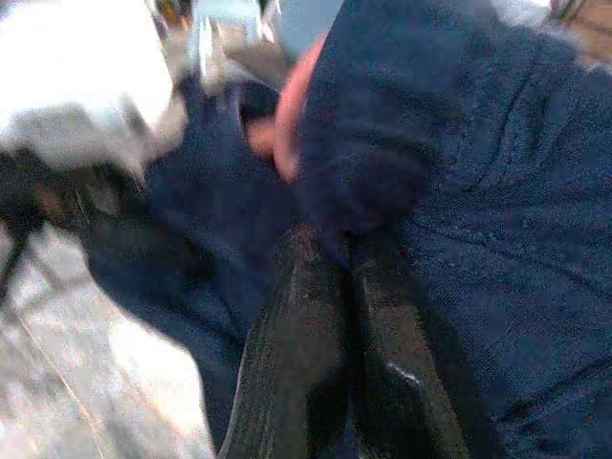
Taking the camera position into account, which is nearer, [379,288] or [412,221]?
[379,288]

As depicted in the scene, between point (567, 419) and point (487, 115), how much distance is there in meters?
0.07

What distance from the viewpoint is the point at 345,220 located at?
8.4 cm

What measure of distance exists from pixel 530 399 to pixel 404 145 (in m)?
0.07

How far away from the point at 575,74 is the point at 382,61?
40 millimetres

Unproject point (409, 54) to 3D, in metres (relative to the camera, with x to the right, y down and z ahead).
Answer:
(0.020, -0.034, 0.075)

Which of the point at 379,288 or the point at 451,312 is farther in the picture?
the point at 451,312

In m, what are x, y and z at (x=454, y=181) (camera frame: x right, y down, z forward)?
(0.033, -0.010, 0.084)

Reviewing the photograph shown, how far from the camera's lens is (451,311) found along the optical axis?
0.09 m

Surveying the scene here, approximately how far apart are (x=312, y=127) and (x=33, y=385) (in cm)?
98.8

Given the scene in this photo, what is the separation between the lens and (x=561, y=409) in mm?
89

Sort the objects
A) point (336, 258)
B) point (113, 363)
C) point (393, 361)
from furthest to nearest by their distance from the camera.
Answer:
1. point (113, 363)
2. point (336, 258)
3. point (393, 361)

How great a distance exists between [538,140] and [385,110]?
33 millimetres

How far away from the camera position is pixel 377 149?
3.09 inches

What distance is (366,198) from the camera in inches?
3.24

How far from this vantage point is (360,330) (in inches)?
2.52

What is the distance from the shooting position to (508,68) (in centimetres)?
7.7

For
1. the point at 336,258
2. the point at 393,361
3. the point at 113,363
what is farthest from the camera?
the point at 113,363

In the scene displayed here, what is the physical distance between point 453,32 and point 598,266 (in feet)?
0.20

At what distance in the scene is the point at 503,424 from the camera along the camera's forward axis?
0.09m

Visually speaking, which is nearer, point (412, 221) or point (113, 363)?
point (412, 221)

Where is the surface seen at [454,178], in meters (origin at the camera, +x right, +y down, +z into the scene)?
(0.032, -0.011, 0.084)

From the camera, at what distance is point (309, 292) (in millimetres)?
65
